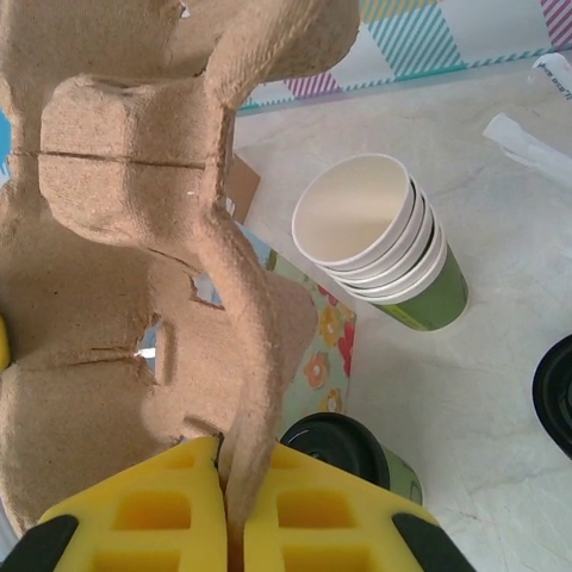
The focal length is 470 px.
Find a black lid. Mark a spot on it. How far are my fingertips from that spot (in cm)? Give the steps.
Where the fingertips would meet: at (233, 464), depth ≈ 9.3 cm
Black lid: at (333, 437), depth ≈ 31.4 cm
Forward = object depth − fingertip depth = 31.4 − 9.3 = 22.1 cm
Right of the fingertips ≈ 7.1 cm
Down from the fingertips ≈ 6.6 cm
Distance = √(forward² + right² + down²) = √(22.1² + 7.1² + 6.6²) = 24.1 cm
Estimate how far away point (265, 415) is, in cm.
6.5
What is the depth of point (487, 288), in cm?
40.7
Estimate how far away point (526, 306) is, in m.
0.381
